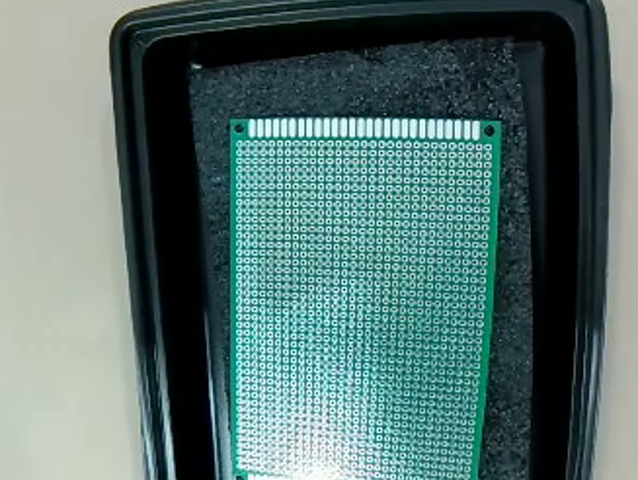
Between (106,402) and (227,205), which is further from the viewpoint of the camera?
(106,402)

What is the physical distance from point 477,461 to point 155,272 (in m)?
0.12

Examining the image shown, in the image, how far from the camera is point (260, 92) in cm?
21.0

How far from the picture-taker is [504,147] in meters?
0.20

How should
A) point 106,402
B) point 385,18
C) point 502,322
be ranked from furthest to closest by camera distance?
1. point 106,402
2. point 502,322
3. point 385,18

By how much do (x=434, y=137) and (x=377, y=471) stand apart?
0.347 ft

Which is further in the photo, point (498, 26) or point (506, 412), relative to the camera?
point (506, 412)

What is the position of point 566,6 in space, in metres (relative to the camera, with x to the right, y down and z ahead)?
(0.067, -0.063, 0.175)

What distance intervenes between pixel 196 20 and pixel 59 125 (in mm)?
74

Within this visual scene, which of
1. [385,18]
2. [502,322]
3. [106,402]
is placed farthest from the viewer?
[106,402]

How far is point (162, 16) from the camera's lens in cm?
19.3

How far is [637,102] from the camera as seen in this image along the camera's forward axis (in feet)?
0.66

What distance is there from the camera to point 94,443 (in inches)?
9.72

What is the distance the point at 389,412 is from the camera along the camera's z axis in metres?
0.21

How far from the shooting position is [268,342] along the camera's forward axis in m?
0.22

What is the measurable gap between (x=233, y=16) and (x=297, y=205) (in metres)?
0.06

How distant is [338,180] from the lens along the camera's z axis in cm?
20.9

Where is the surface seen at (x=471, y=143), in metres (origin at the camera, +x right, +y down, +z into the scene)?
(0.044, -0.028, 0.201)

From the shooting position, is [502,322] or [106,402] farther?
[106,402]

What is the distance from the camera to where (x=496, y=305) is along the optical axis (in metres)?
0.21

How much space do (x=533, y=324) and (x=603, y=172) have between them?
0.05 m

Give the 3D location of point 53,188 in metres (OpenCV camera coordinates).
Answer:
(-0.094, -0.020, 0.238)

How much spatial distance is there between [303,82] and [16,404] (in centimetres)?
16.5
